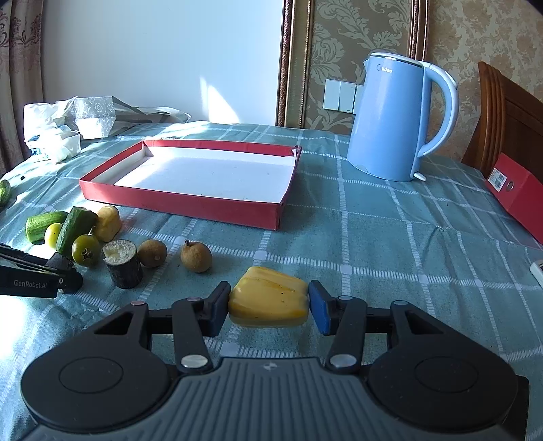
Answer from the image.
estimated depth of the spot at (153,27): 24.6 inches
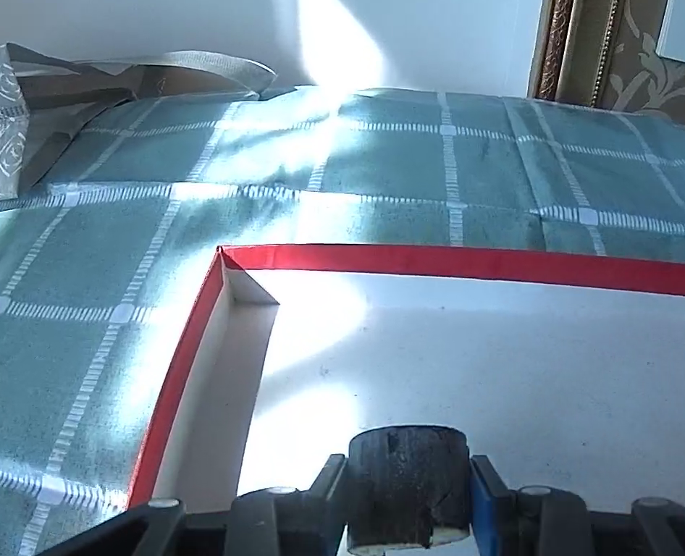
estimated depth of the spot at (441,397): 8.8 inches
